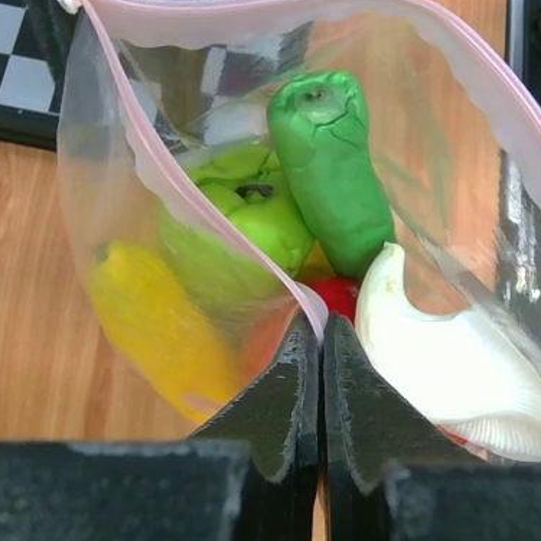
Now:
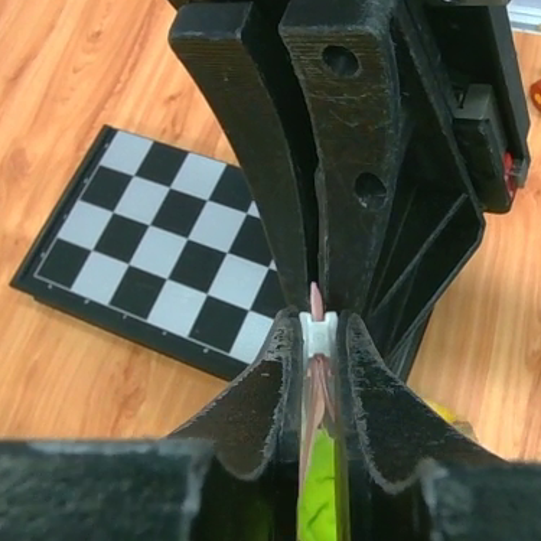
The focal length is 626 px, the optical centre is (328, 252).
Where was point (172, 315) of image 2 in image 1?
[25, 92]
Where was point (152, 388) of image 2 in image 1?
[17, 182]
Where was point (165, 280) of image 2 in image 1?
[8, 56]
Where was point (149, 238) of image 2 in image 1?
out of view
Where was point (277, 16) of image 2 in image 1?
moved
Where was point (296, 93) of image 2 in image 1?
moved
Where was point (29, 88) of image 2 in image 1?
out of view
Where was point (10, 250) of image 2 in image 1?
out of view
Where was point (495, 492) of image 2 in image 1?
on the gripper
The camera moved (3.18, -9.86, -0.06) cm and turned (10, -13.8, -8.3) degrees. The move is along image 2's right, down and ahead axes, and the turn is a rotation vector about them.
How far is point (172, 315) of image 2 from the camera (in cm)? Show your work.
In image 1: (25, 92)
Lens distortion: small
Without the rotation = (25, 92) rotated by (-10, 13.8, 8.3) degrees = (216, 185)
Shift in y = 185 - 315 = -130 px
Pixels from centre = 185 - 252 = -67 px
Depth = (focal length * move down - pixels from centre * move ahead) / shift = (626 * (-9.86) - (-67) * (-0.06)) / (-130) = (-6172.36 - 4.02) / (-130) = -6176.38 / (-130) = 47.5 cm
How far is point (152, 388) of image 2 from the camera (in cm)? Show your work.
In image 1: (17, 182)
Lens distortion: small
Without the rotation = (17, 182) rotated by (-10, 13.8, 8.3) degrees = (194, 263)
Shift in y = 263 - 388 = -125 px
Pixels from centre = 263 - 252 = 11 px
Depth = (focal length * move down - pixels from centre * move ahead) / shift = (626 * (-9.86) - 11 * (-0.06)) / (-125) = (-6172.36 - (-0.66)) / (-125) = -6171.7 / (-125) = 49.4 cm
